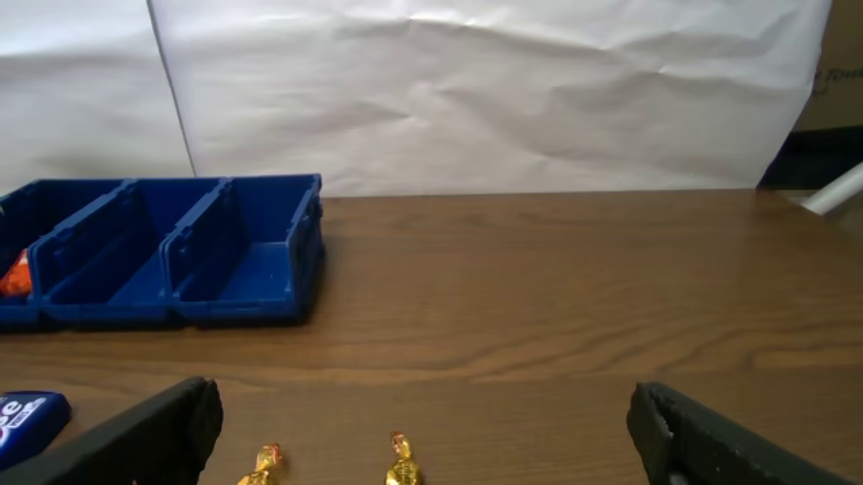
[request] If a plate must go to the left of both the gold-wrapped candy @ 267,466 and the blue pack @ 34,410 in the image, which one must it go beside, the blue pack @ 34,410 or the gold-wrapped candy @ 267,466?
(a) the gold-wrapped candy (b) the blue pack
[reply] b
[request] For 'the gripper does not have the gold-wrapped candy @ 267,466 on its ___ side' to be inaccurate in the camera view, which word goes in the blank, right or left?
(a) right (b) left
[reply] b
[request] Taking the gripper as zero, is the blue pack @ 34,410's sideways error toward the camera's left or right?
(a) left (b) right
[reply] a
